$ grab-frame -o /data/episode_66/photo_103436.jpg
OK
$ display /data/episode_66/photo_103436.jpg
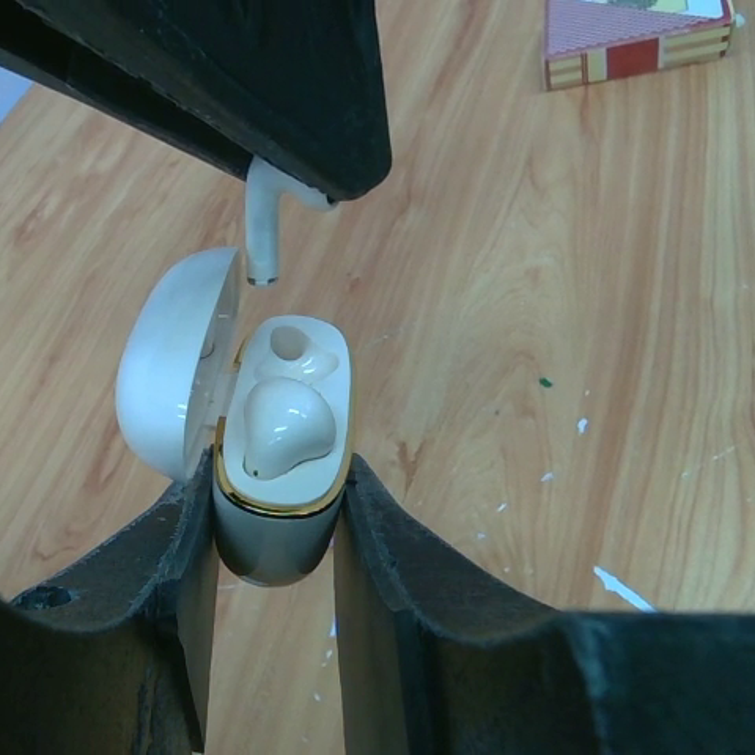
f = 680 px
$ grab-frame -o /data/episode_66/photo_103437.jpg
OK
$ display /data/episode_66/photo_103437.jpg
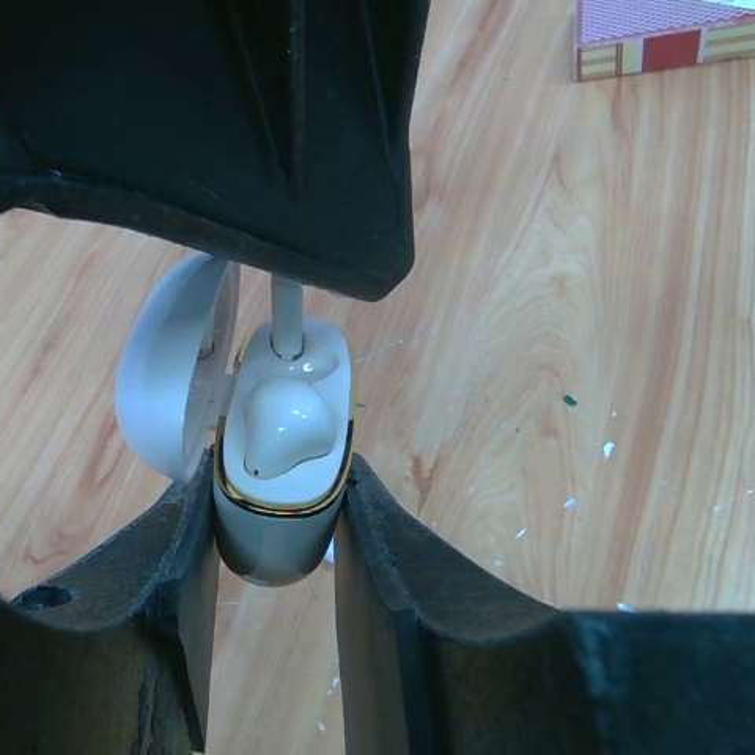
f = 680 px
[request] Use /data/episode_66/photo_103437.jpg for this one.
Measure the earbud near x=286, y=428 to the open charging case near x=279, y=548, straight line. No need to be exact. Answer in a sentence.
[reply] The estimated distance from the open charging case near x=279, y=548 to the earbud near x=286, y=428 is 2 cm.
